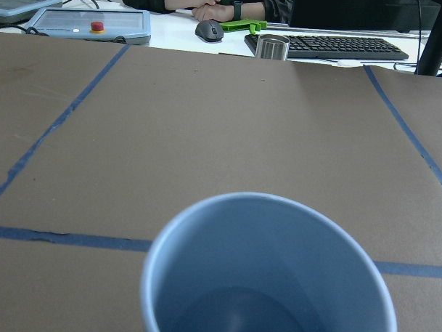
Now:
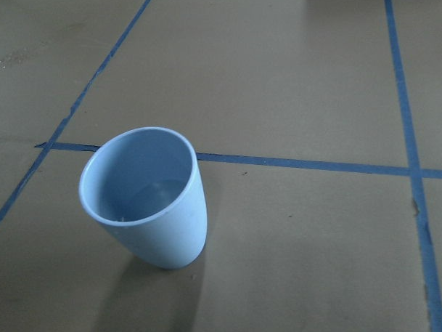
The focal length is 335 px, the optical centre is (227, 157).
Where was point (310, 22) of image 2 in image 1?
[312, 100]
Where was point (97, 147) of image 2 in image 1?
[57, 235]
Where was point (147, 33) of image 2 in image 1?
[121, 89]
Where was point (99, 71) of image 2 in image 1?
[54, 126]
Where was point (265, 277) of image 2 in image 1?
out of view
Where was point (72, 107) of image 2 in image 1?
[10, 171]
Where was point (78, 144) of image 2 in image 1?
[20, 228]
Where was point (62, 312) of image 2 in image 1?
out of view
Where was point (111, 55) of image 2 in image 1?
[72, 109]
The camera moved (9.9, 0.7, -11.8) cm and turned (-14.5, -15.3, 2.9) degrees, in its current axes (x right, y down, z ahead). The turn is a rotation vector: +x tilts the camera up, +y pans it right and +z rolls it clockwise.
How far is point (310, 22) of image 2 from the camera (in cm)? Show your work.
In image 1: (312, 100)
Lens distortion: small
Without the rotation = (312, 100) rotated by (14.5, 15.3, -2.9) degrees = (424, -15)
Disparity in x = 424 - 310 = 114 px
Pixels from centre = 424 - 227 = 197 px
Depth = (focal length * move right - pixels from centre * move ahead) / disparity = (335 * 9.9 - 197 * (-11.8)) / 114 = (3316.5 - (-2324.6)) / 114 = 5641.1 / 114 = 49.5 cm
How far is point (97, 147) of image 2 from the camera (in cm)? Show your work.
In image 1: (57, 235)
Lens distortion: small
Without the rotation = (57, 235) rotated by (14.5, 15.3, -2.9) degrees = (163, 151)
Disparity in x = 163 - 97 = 66 px
Pixels from centre = 163 - 227 = -64 px
Depth = (focal length * move right - pixels from centre * move ahead) / disparity = (335 * 9.9 - (-64) * (-11.8)) / 66 = (3316.5 - 755.2) / 66 = 2561.3 / 66 = 38.8 cm
